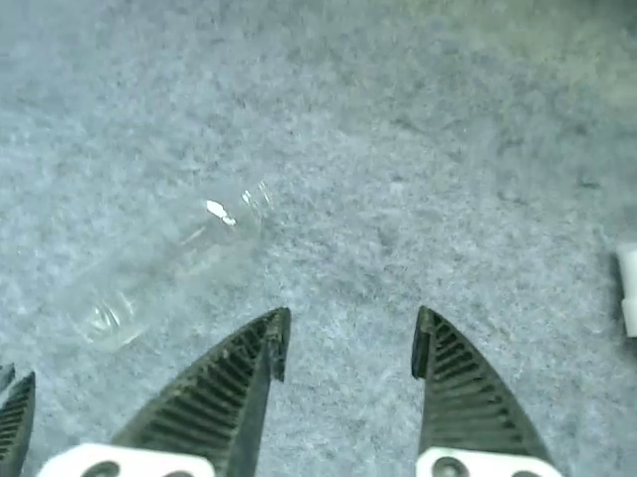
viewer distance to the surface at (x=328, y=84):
24 cm.
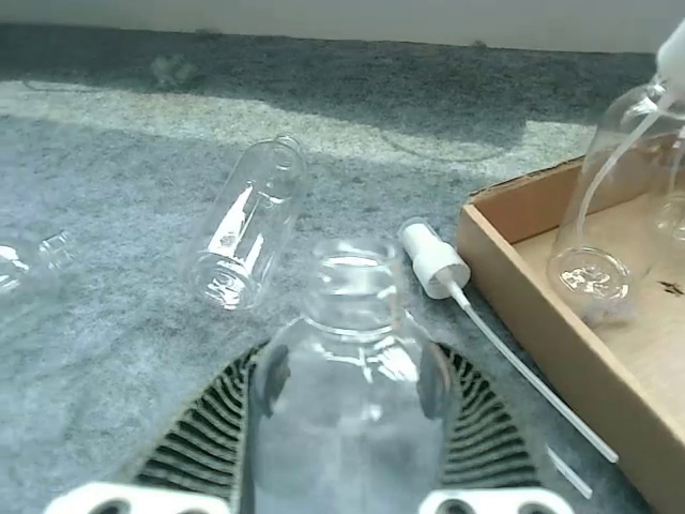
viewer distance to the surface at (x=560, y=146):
31 cm.
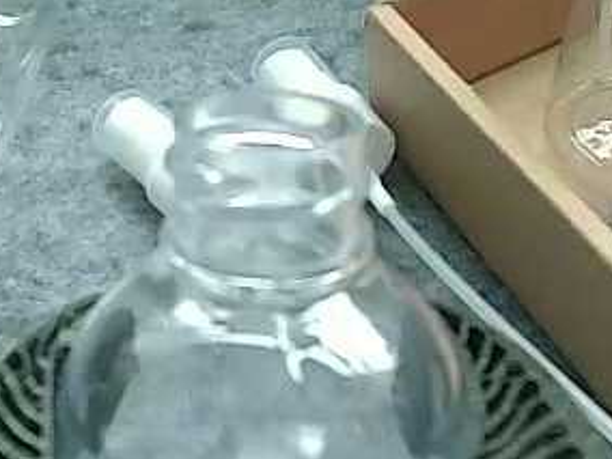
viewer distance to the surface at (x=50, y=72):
26 cm.
